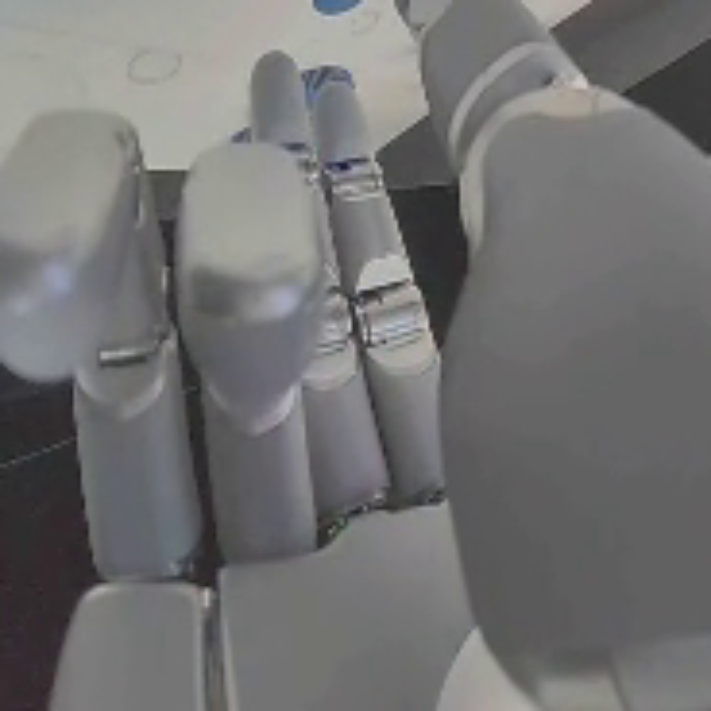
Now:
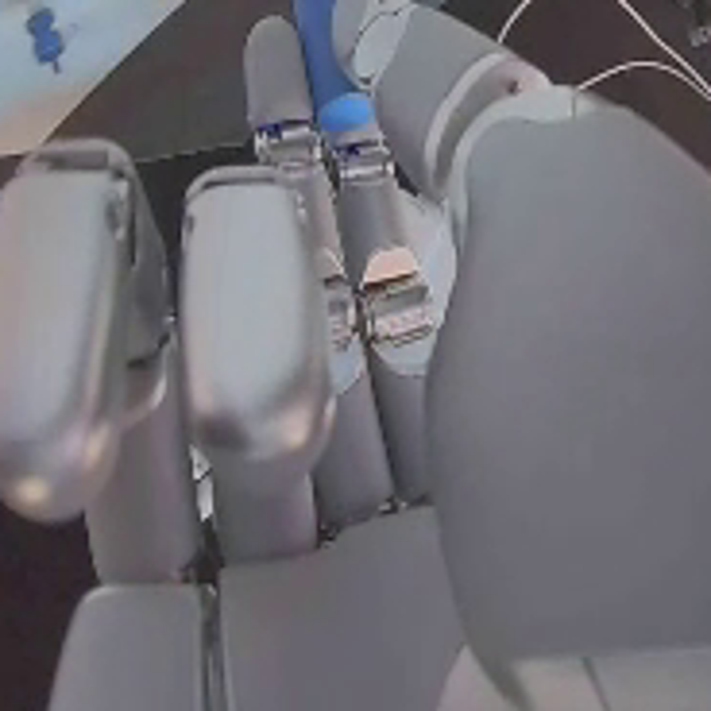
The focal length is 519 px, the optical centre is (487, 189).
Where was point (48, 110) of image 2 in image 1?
[379, 137]
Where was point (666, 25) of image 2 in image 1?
out of view
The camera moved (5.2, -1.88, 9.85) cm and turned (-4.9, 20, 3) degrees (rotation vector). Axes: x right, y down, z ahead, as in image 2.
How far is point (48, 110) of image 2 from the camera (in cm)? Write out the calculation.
Same point in image 1: (379, 137)
Lens distortion: too large to triangulate
Depth by eye: about 26.1 cm
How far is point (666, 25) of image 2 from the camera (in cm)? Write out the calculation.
Same point in image 1: out of view, so can't triangulate
Depth by eye: about 67.9 cm
